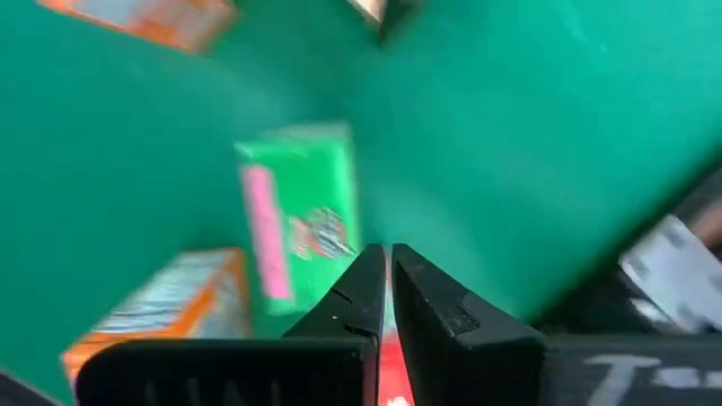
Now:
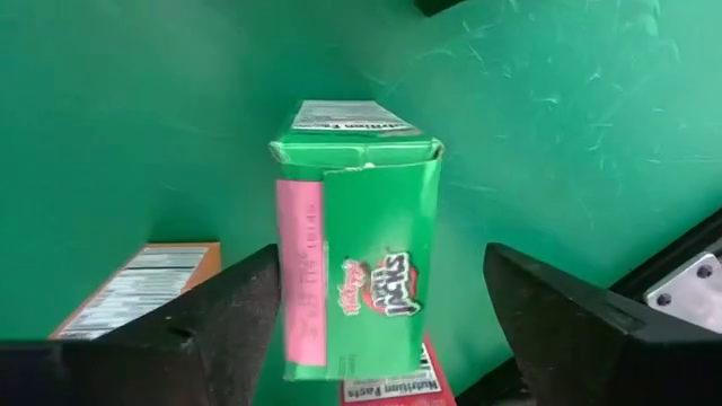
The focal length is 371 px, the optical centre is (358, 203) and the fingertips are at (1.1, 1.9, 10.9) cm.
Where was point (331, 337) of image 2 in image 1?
[290, 276]
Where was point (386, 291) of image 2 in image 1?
[324, 239]
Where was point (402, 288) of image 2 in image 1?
[333, 236]
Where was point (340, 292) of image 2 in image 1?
[294, 243]
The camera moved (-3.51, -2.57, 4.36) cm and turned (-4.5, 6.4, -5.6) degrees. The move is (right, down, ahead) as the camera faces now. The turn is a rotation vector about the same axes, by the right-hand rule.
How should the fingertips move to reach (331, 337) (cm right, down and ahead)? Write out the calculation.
In image 1: (290, 276)
Lens distortion: small
Corrected for the turn = (290, 276) rotated by (4.5, -6.4, 5.6) degrees = (242, 239)
Disparity in y = 239 - 337 = -98 px
Pixels from centre = 239 - 203 = 36 px
Depth = (focal length * move down - pixels from centre * move ahead) / disparity = (371 * (-2.57) - 36 * 4.36) / (-98) = (-953.47 - 156.96) / (-98) = -1110.43 / (-98) = 11.3 cm
Right of the camera = (x - centre x) * depth / focal length = (331 - 358) * 11.3 / 371 = -0.8 cm
Down from the camera = (y - centre y) * depth / focal length = (337 - 203) * 11.3 / 371 = 4.1 cm
Offset = (right, down, depth) - fingertips = (-0.8, 4.1, 11.3) - (1.1, 1.9, 10.9) = (-1.9, 2.2, 0.4) cm
If I closed now, would that point be between the fingertips? no
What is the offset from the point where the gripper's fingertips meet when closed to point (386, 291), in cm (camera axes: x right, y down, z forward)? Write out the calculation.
In image 1: (324, 239)
Lens distortion: small
Corrected for the turn = (324, 239) rotated by (4.5, -6.4, 5.6) degrees = (280, 205)
Disparity in x = 280 - 386 = -106 px
Pixels from centre = 280 - 358 = -78 px
Depth = (focal length * move right - pixels from centre * move ahead) / disparity = (371 * (-3.51) - (-78) * 4.36) / (-106) = (-1302.21 - (-340.08)) / (-106) = -962.13 / (-106) = 9.1 cm
Right of the camera = (x - centre x) * depth / focal length = (386 - 358) * 9.1 / 371 = 0.7 cm
Down from the camera = (y - centre y) * depth / focal length = (291 - 203) * 9.1 / 371 = 2.2 cm
Offset = (right, down, depth) - fingertips = (0.7, 2.2, 9.1) - (1.1, 1.9, 10.9) = (-0.4, 0.3, -1.8) cm
If I closed now, would that point be between the fingertips? yes
